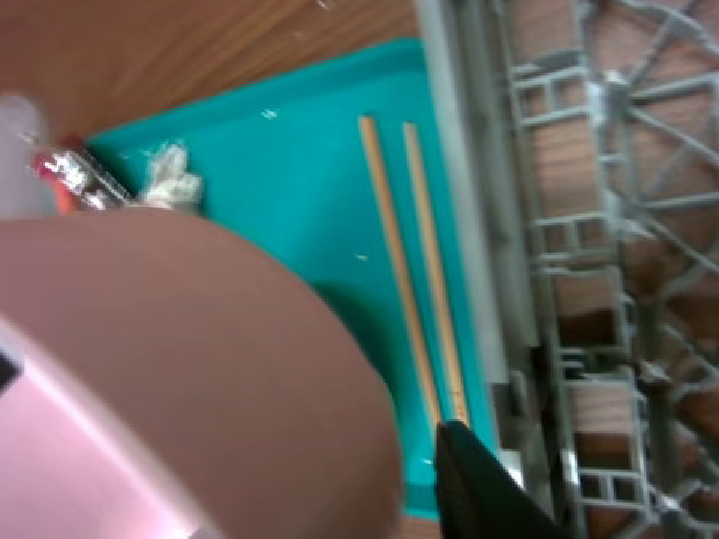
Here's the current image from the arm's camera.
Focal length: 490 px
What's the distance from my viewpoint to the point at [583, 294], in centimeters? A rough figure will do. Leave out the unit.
26
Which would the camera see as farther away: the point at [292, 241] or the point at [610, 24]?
point at [292, 241]
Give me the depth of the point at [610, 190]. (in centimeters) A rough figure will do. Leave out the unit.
24
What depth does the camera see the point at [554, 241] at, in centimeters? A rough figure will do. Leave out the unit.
26
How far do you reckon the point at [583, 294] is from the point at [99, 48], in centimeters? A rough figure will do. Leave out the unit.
43
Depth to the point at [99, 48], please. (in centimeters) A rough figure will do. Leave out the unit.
42
